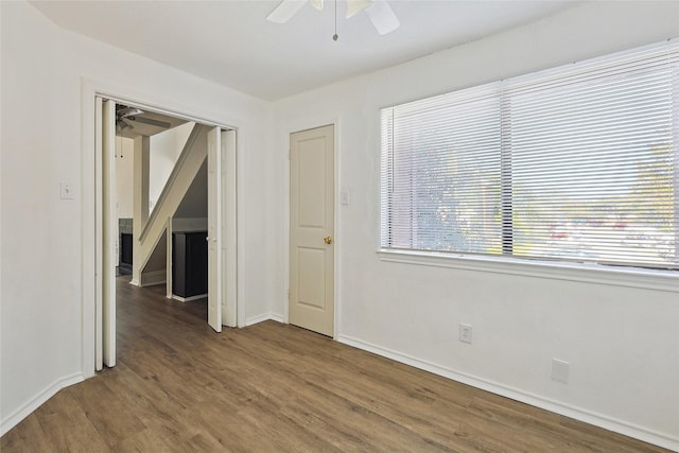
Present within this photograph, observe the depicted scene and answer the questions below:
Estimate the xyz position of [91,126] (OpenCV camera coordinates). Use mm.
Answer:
(-1760, -708, 2385)

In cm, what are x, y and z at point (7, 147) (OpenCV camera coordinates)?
(-186, -44, 188)

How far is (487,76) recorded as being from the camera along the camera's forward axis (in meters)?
2.32

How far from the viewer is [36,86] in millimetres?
2068

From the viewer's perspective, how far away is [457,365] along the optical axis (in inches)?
96.9

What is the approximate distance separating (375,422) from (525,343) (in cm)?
109

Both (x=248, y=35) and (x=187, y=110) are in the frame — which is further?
(x=187, y=110)

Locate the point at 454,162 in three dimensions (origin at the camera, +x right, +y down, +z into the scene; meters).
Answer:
(0.86, -0.47, 2.50)

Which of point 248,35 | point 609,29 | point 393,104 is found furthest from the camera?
point 393,104

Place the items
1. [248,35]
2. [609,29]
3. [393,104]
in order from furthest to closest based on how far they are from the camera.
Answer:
[393,104], [248,35], [609,29]

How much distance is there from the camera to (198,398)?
2.17m

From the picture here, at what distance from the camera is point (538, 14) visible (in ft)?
6.70

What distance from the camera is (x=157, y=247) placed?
5.22 m

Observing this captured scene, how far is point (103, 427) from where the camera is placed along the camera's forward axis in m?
1.88

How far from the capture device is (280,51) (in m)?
2.55

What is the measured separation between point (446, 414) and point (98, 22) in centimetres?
331

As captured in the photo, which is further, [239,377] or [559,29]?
[239,377]

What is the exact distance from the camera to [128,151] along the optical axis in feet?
23.6

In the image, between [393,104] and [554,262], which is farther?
[393,104]

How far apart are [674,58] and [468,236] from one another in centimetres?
142

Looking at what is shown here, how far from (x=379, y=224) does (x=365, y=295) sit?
653 millimetres

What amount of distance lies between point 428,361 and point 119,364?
241 cm

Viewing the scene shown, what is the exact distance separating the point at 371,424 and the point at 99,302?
83.4 inches
